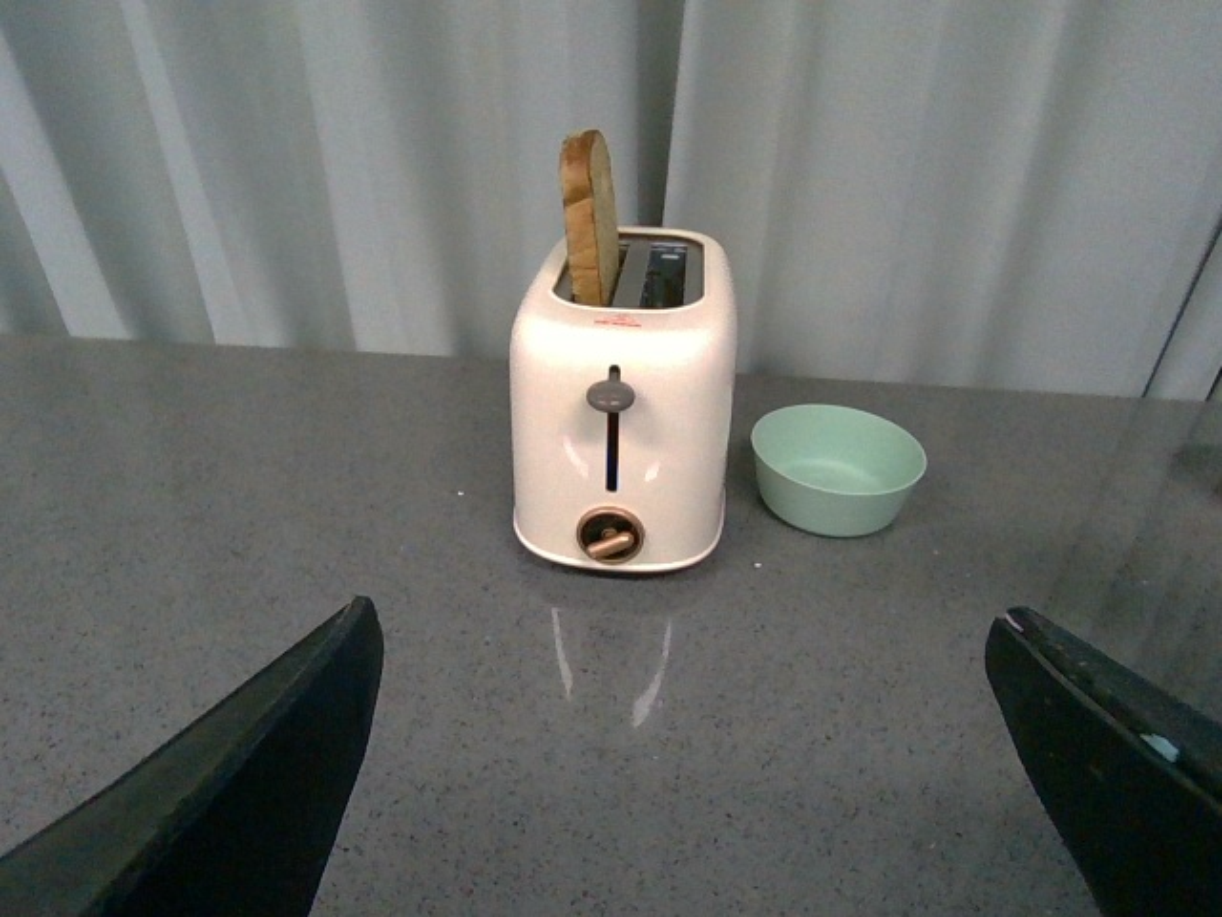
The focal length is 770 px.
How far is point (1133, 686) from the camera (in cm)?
8.1
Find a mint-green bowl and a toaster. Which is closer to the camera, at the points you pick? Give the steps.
Mint-green bowl: pixel (837, 469), depth ≈ 58.1 cm
Toaster: pixel (621, 386), depth ≈ 38.4 cm
Comparison: 38.4 < 58.1
Closer: toaster
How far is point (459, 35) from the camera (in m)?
0.613
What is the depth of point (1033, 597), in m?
0.472
